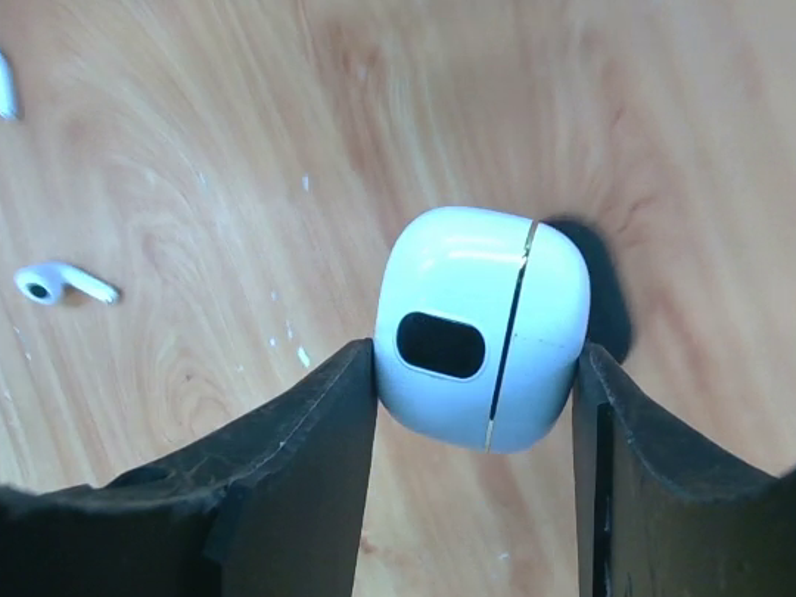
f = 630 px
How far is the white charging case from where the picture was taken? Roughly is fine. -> 12 cm.
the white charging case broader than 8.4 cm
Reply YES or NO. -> NO.
